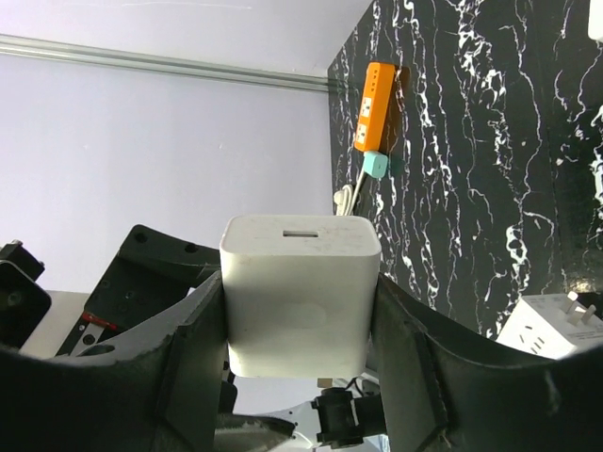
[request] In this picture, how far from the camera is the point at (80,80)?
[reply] Around 854 mm.
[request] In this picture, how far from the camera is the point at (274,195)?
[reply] Around 958 mm.
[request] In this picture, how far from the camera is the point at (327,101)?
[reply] Around 1034 mm.
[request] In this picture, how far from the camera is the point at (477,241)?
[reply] Around 460 mm.
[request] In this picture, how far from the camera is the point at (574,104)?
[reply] Around 342 mm.
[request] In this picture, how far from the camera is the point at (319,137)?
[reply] Around 1013 mm.
